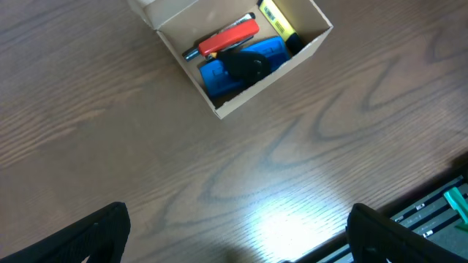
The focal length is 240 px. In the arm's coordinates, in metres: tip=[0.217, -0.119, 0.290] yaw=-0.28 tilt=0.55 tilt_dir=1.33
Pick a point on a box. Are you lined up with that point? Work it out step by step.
Box: at (186, 20)
Going straight down, the gripper lands at: (239, 168)
Offset right in the image ≈ -0.076 m
Offset up in the image ≈ 0.211 m
Image right, in the arm's axes = (cos(yaw), sin(yaw)) = (cos(-0.28), sin(-0.28)) = (0.961, -0.276)
Image up, in the arm's axes = (-sin(yaw), cos(yaw)) = (0.276, 0.961)
Move = offset right · image right + offset up · image up = -0.076 · (0.961, -0.276) + 0.211 · (0.276, 0.961) = (-0.015, 0.224) m
Target = tip + move = (0.217, -0.119) + (-0.015, 0.224) = (0.202, 0.105) m
Distance to move = √((-0.015)² + 0.224²) = 0.225 m
Lined up (within 0.02 m)? 0.225 ≥ 0.02, so no
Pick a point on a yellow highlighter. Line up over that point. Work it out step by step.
Yellow highlighter: at (275, 17)
Going straight down, the gripper lands at: (239, 168)
Offset right in the image ≈ 0.057 m
Offset up in the image ≈ 0.251 m
Image right, in the arm's axes = (cos(yaw), sin(yaw)) = (cos(-0.28), sin(-0.28)) = (0.961, -0.276)
Image up, in the arm's axes = (-sin(yaw), cos(yaw)) = (0.276, 0.961)
Move = offset right · image right + offset up · image up = 0.057 · (0.961, -0.276) + 0.251 · (0.276, 0.961) = (0.124, 0.225) m
Target = tip + move = (0.217, -0.119) + (0.124, 0.225) = (0.341, 0.106) m
Distance to move = √(0.124² + 0.225²) = 0.257 m
Lined up to begin with (within 0.02 m)? 0.257 ≥ 0.02, so no
